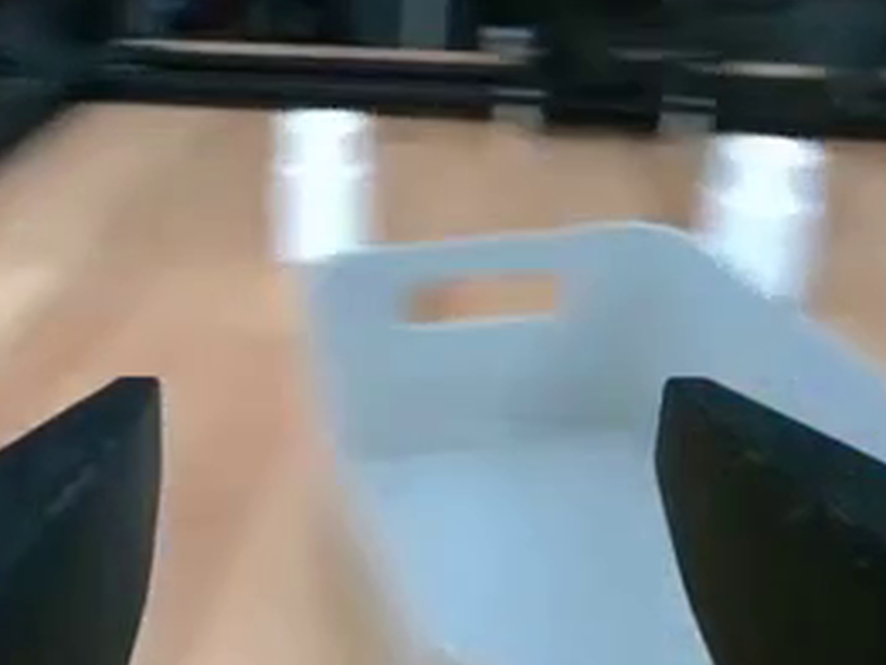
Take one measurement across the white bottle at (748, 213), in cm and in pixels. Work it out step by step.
Actual size ≈ 4.9 cm
Opposite edges: (704, 207), (818, 223)
Apparent size = √((818 - 704)² + (223 - 207)²) = 115 px
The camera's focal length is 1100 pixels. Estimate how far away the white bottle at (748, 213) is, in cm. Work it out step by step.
Depth = focal length · actual size / apparent size = 1100 · 4.9 / 115 = 46.9 cm
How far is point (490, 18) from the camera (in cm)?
108.2
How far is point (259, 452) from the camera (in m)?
0.40
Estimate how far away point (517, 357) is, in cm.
37.7
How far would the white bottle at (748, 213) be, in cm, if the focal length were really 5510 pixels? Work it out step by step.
Depth = focal length · actual size / apparent size = 5510 · 4.9 / 115 = 234.8 cm
